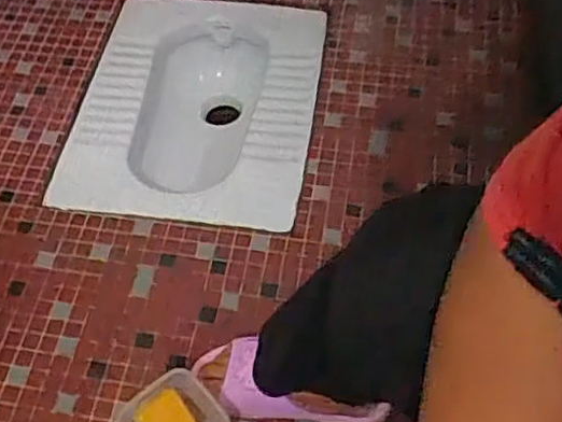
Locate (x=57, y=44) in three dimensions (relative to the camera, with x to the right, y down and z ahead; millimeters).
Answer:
(-392, -292, 1237)

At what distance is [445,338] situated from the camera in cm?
36.4

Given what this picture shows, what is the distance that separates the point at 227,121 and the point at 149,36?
213mm

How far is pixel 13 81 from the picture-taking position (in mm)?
1177

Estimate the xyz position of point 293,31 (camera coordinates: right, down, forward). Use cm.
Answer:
(2.1, -31.3, 125.3)

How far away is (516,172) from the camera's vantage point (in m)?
0.35

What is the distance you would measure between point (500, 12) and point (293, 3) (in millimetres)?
366

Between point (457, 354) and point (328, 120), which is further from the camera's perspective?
point (328, 120)

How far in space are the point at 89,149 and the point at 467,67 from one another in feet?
2.03

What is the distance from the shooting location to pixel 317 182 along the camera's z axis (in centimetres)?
106.7

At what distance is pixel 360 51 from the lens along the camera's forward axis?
1.22m

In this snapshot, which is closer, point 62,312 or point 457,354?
point 457,354

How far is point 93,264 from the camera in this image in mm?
985

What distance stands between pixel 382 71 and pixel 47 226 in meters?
0.59

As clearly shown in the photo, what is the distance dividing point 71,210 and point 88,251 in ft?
0.25

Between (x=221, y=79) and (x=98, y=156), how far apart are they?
1.037 ft

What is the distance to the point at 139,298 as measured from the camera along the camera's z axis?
3.116 ft

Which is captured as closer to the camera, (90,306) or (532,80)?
(90,306)

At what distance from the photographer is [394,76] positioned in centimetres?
117.2

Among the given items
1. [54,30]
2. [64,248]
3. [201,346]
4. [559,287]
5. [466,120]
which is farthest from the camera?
[54,30]

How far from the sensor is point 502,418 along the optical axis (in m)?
0.35

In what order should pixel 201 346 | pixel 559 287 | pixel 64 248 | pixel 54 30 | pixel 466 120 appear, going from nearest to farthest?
pixel 559 287 < pixel 201 346 < pixel 64 248 < pixel 466 120 < pixel 54 30

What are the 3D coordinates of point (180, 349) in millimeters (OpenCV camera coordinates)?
(-129, 178, 900)
